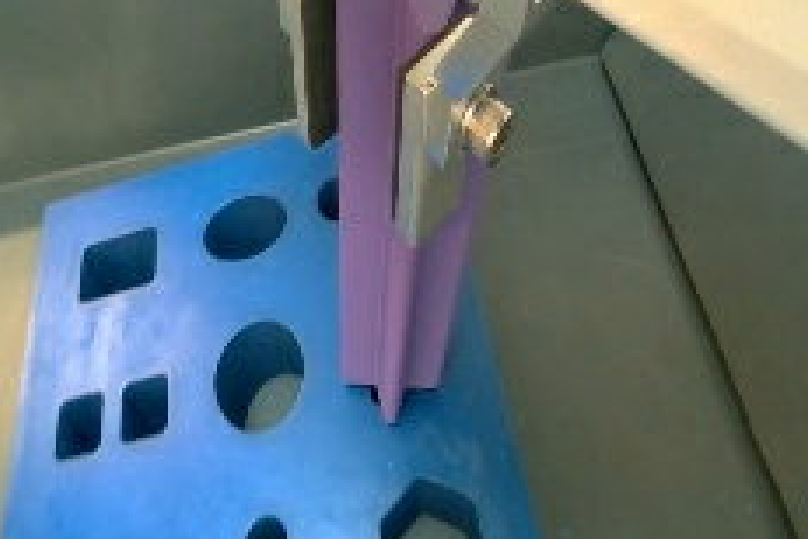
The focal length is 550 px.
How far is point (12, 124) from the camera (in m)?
0.373
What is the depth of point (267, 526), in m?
0.236
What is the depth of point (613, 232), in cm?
32.1
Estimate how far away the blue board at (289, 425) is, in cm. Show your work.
Actual size ≈ 23.1 cm
Endpoints: (19, 425), (508, 425)
Apparent size = 508 − 19 = 489 px
Distance = focal length × actual size ÷ apparent size = 550 × 23.1 ÷ 489 = 26.0 cm
